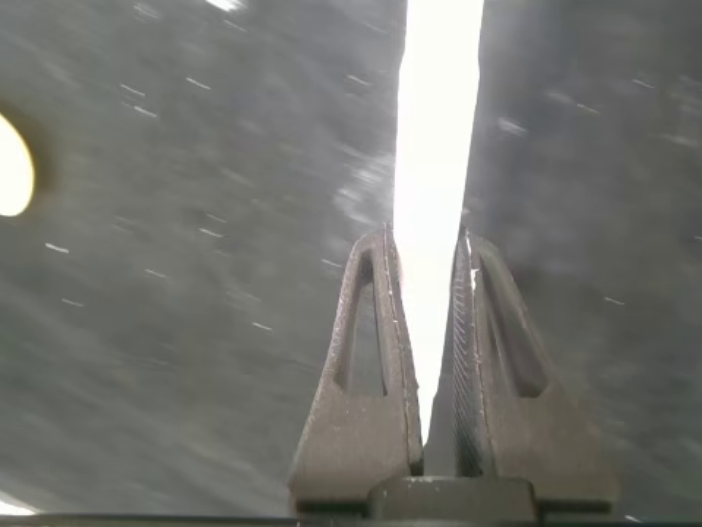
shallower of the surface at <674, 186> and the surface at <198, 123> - the surface at <674, 186>
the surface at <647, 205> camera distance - 14.1 centimetres
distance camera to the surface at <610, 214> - 14.6 centimetres
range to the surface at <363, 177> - 16.7 centimetres
